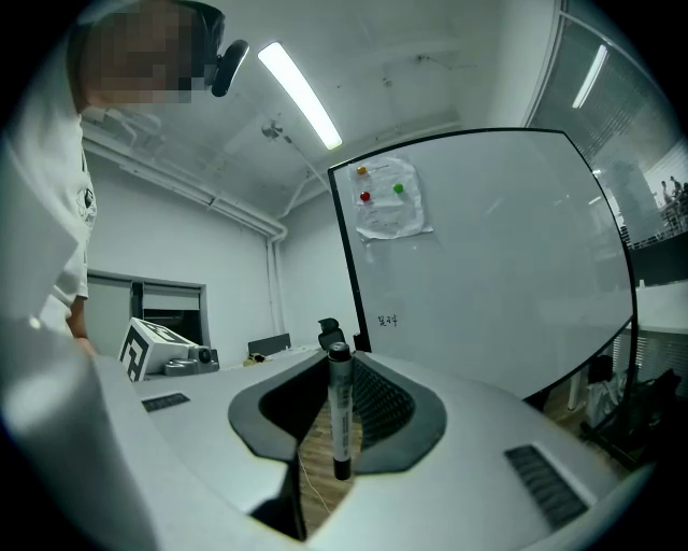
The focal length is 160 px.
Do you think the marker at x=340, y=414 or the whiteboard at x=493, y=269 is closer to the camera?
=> The marker is nearer.
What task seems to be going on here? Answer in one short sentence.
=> A gripper seems to be picking up or holding a marker pen.
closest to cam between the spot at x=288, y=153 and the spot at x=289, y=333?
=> The spot at x=288, y=153 is closest.
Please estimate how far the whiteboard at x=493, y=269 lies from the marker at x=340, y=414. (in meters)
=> Close to 0.47 meters.
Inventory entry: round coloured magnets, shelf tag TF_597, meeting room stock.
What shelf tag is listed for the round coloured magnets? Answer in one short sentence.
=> The shelf tag listed for the magnets is TF_597.
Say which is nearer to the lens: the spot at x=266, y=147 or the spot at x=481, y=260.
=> The closer one is the spot at x=481, y=260.
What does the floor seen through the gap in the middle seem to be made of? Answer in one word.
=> Wood
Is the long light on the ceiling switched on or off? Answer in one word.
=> On
